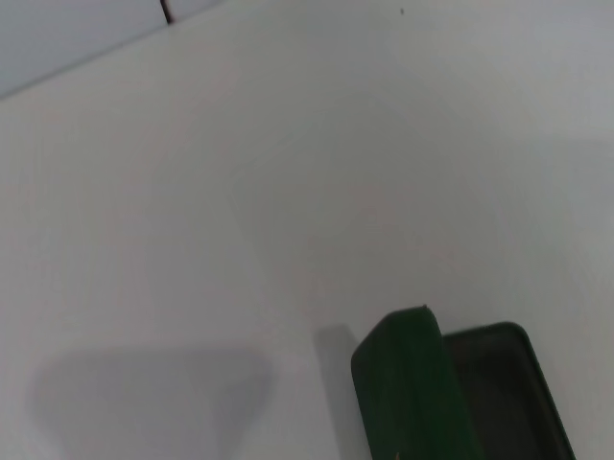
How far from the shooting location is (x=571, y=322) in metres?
0.289

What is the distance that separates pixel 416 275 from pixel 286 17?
193mm

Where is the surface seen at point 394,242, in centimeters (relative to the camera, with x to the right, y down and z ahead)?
(5.0, 0.5, 31.1)

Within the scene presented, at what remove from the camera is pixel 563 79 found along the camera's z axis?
1.130ft

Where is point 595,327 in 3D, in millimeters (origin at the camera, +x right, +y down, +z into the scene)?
(143, 46, 288)

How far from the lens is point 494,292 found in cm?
29.7

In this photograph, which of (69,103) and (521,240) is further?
(69,103)

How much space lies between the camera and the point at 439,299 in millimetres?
297

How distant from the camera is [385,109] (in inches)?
13.67

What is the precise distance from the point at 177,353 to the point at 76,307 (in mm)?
60

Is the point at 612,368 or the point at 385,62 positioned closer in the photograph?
the point at 612,368

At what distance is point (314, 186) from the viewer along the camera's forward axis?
0.328 meters

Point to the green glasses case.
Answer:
(412, 383)

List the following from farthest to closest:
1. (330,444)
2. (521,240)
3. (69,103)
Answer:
(69,103), (521,240), (330,444)

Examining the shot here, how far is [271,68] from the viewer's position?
365 mm

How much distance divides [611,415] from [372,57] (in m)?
0.235

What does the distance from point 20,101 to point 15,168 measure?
49 mm

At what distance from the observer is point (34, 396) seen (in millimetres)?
287
